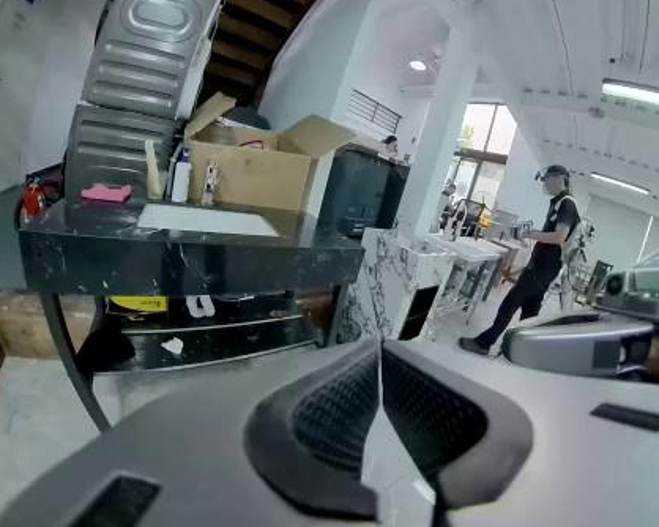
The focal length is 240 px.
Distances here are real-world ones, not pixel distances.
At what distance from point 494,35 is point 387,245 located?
2.319 meters

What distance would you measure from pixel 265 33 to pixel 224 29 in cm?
38.1

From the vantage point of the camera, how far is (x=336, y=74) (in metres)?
1.197

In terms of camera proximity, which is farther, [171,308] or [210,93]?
[210,93]

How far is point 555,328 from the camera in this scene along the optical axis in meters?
0.113

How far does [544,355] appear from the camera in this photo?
11.0 cm

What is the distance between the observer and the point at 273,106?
80.59 inches

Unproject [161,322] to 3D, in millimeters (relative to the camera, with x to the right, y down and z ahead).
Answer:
(-687, 254, 906)

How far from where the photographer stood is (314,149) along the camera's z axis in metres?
1.107

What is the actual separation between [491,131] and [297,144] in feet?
16.521

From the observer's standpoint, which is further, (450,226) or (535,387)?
(450,226)

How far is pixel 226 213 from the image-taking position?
2.959ft

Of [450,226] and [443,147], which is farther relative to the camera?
[450,226]

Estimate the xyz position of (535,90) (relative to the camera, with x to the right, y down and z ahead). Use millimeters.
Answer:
(2531, -2134, 1787)

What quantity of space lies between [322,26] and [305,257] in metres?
1.975

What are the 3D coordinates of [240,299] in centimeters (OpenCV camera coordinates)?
(-44.9, 18.3, 120.5)

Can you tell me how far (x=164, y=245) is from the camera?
1.720ft

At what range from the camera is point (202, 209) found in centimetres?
86.3

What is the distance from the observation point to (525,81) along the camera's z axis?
5.596 ft

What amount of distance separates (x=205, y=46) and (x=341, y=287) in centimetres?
137.0

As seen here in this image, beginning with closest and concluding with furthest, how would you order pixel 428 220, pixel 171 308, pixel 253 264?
pixel 253 264, pixel 171 308, pixel 428 220

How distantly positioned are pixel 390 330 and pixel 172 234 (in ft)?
3.907

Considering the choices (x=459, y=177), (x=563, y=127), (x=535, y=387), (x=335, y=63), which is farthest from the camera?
(x=459, y=177)
